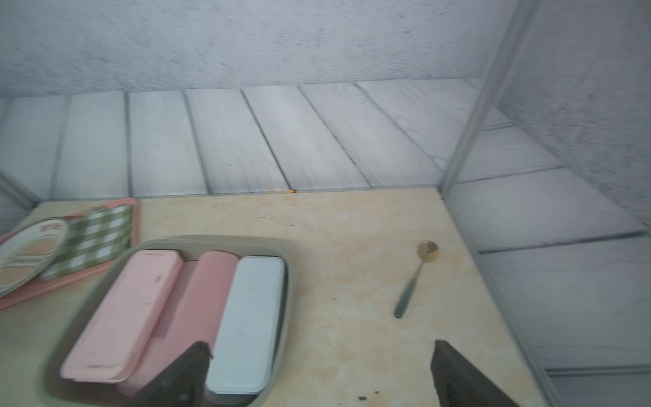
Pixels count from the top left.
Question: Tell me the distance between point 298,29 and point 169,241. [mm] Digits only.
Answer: 503

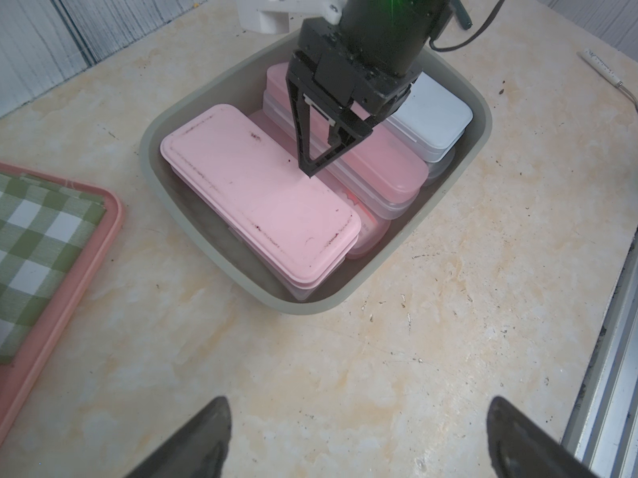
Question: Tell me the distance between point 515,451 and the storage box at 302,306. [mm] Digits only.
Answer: 173

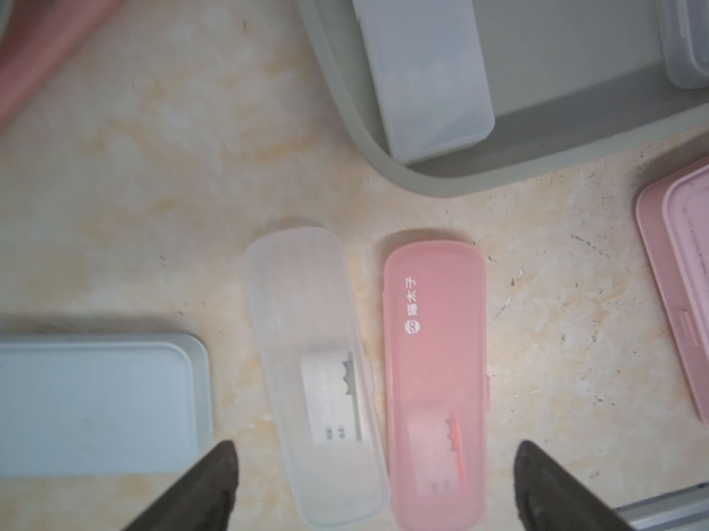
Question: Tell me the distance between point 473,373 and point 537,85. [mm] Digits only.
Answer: 200

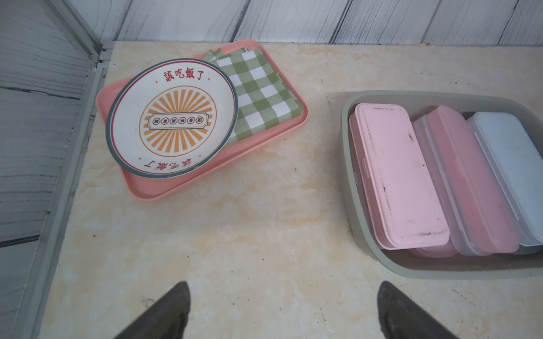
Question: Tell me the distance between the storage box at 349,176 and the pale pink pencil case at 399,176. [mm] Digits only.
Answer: 74

